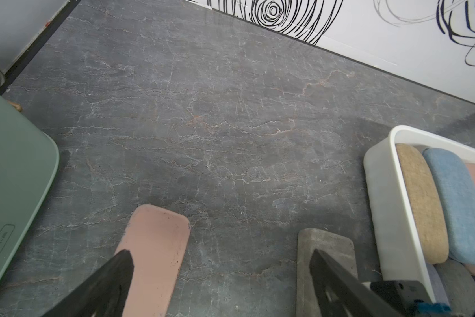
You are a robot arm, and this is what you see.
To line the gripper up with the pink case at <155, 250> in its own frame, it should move 0.072m to the left and 0.094m down.
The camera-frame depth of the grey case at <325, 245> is 0.256m.
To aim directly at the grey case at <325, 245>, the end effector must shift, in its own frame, down.
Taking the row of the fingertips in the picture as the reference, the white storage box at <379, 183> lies above it.
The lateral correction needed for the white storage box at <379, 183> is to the right.
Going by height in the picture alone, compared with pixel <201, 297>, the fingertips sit higher.
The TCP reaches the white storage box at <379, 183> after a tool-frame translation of 0.251m to the right, 0.094m down and 0.185m forward.
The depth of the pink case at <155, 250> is 0.203m.
